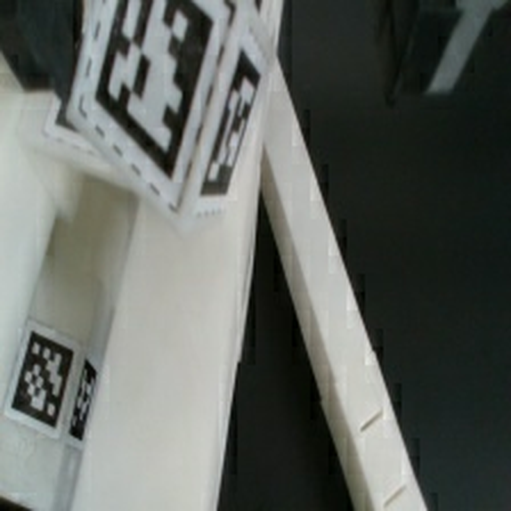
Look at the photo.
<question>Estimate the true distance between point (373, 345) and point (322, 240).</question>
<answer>Estimated: 4.9 centimeters.</answer>
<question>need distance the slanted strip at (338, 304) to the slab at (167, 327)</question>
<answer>I get 9.5 centimeters.</answer>
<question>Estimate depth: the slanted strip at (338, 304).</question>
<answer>16.6 centimeters from the camera.</answer>
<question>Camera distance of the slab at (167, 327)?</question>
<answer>The depth is 9.4 centimeters.</answer>
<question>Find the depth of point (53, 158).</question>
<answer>10.0 centimeters from the camera.</answer>
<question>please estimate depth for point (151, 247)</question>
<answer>Looks like 9.8 centimeters.</answer>
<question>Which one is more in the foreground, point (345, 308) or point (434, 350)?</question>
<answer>It looks like point (345, 308) is nearer.</answer>
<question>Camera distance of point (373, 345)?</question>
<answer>It's roughly 19.4 centimeters from the lens.</answer>
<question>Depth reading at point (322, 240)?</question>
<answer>Estimated at 17.2 centimeters.</answer>
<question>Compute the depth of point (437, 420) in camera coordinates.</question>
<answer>That's 18.7 centimeters.</answer>
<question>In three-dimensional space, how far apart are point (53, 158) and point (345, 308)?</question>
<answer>12.1 centimeters</answer>
